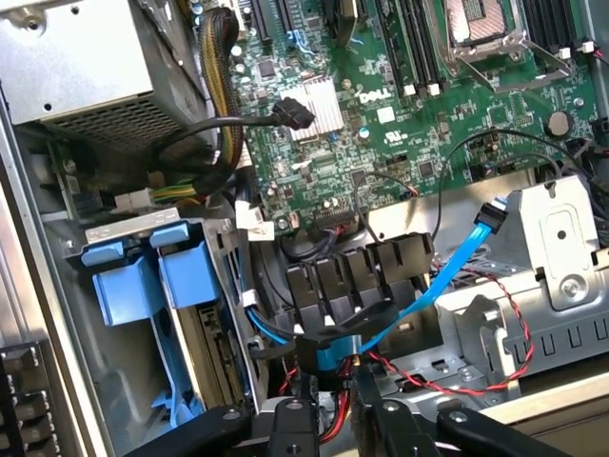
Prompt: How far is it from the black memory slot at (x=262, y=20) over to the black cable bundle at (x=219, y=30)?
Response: 8.8 cm

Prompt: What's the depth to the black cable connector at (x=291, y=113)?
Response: 24.2 cm

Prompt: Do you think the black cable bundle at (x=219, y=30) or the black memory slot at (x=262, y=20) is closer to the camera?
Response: the black cable bundle

